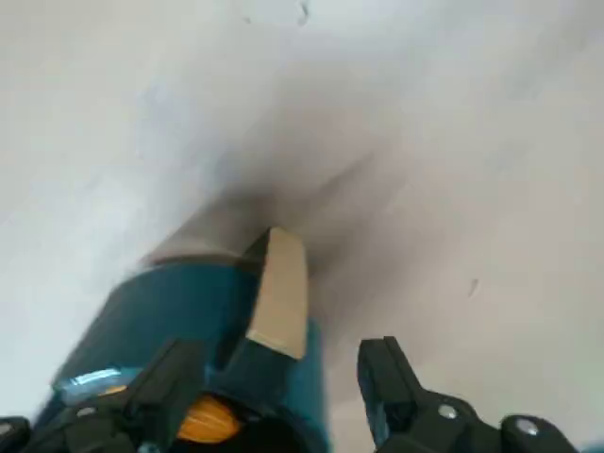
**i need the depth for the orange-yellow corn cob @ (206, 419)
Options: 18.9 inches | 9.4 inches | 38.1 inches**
9.4 inches

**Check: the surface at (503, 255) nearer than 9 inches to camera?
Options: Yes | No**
No

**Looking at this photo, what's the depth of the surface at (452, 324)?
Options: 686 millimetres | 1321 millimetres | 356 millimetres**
356 millimetres

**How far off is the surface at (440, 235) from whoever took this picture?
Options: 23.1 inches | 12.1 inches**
12.1 inches

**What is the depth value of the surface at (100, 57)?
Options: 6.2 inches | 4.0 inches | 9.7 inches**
9.7 inches

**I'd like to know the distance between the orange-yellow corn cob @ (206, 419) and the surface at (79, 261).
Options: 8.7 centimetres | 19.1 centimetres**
19.1 centimetres

